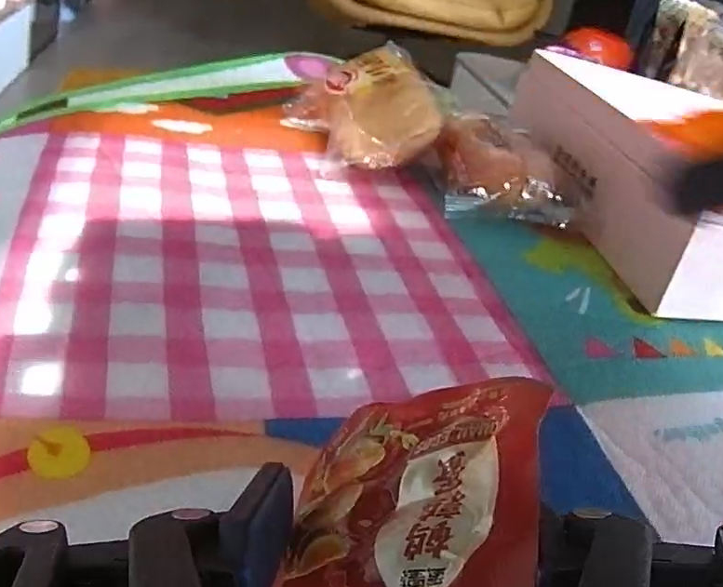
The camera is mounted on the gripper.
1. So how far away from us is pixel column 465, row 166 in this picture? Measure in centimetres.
About 32.6 centimetres from the camera.
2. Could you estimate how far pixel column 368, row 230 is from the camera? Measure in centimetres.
30.5 centimetres.
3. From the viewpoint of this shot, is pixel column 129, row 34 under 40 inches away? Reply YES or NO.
NO
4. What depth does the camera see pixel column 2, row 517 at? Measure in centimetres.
Close to 14.6 centimetres.
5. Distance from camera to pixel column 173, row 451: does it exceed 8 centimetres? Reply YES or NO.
YES
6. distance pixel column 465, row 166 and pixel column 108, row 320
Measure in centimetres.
~18.6 centimetres
